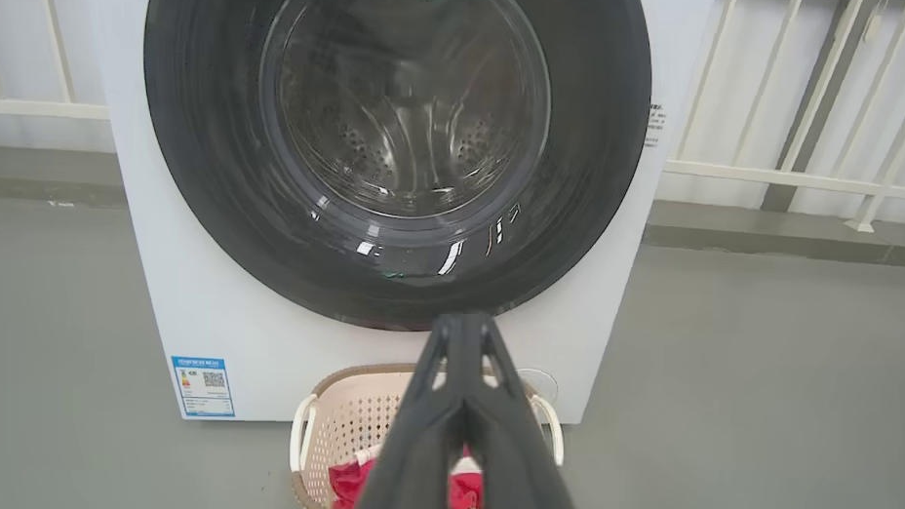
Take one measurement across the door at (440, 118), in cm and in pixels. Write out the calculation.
True span ≈ 45.1 cm
Edge pixels: (153, 118), (646, 118)
Span in the image = 646 - 153 = 493 px
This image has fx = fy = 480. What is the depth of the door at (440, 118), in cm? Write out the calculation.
Distance = focal length × true span / span in the image = 480 × 45.1 / 493 = 43.9 cm
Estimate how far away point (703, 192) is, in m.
1.613
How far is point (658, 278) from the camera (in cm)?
118.3
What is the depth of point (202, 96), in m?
0.417
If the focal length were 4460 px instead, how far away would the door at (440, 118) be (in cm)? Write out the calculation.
Distance = focal length × true span / span in the image = 4460 × 45.1 / 493 = 408.0 cm
